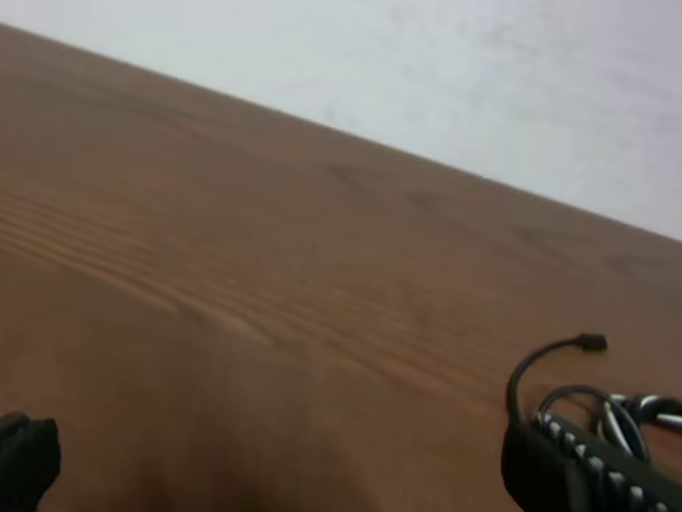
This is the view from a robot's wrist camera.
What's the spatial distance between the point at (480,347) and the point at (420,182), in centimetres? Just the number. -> 23.1
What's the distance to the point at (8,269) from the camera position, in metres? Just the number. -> 0.293
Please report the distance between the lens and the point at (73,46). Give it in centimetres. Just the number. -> 57.4
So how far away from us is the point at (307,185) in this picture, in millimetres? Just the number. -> 480
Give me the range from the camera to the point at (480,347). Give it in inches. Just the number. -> 14.7
